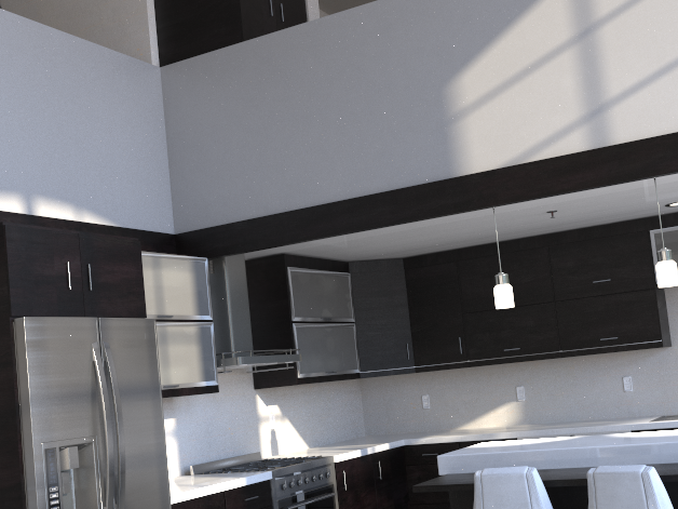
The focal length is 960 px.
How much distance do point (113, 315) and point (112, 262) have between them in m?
0.26

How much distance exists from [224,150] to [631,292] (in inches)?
118

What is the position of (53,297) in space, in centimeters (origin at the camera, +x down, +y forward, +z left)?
(20, 432, 128)

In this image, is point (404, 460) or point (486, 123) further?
point (404, 460)

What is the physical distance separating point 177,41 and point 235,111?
719 millimetres

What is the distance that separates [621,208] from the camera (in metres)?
6.15

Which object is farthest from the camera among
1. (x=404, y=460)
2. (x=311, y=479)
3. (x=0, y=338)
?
(x=404, y=460)

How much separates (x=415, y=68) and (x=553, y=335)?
98.5 inches

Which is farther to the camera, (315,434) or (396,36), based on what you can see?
(315,434)

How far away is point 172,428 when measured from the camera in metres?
5.84

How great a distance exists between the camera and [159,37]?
6.38 m

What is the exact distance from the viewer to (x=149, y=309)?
529 cm

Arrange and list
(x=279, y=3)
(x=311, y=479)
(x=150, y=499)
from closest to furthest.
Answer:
(x=150, y=499) → (x=311, y=479) → (x=279, y=3)

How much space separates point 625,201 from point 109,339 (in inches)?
128

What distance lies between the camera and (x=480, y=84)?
519 centimetres

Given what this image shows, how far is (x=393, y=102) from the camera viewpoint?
5.44 meters

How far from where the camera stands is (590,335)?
6.79 m

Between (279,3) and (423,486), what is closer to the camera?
(423,486)

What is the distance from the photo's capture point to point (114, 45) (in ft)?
21.2

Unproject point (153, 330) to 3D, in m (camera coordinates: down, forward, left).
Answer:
(0.38, 4.80, 0.93)

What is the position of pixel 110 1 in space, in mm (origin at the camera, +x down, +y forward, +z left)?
(-1681, 6503, 1521)

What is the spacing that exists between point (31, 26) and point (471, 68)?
7.92ft

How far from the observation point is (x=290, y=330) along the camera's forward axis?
6549 mm
